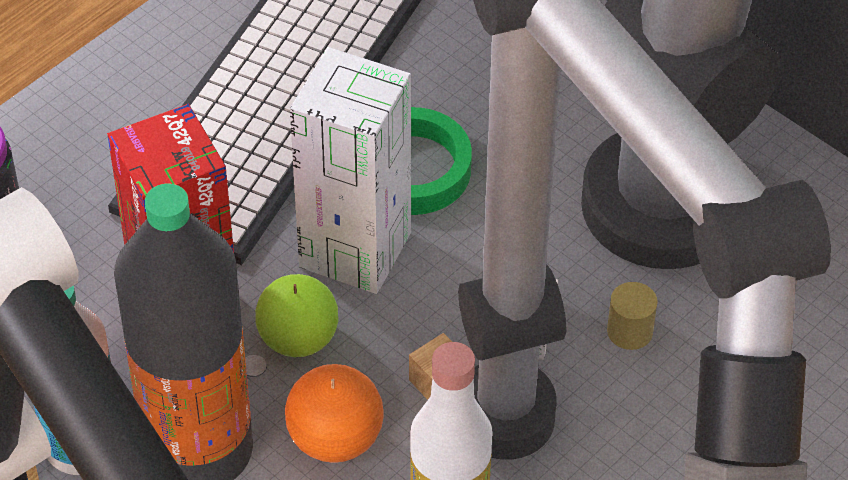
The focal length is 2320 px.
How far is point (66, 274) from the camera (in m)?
1.337
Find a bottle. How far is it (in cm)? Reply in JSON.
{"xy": [451, 422], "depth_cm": 166.1}
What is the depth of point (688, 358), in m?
1.913
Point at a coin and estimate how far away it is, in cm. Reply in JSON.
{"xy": [255, 365], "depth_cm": 190.3}
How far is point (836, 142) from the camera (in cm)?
204.7
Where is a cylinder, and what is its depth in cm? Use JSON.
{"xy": [632, 315], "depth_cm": 188.7}
